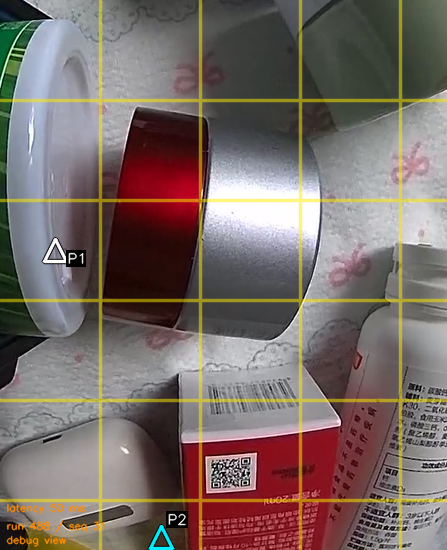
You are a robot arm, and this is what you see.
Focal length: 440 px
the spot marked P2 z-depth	0.148 m.
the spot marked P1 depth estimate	0.068 m.
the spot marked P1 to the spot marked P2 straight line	0.134 m.
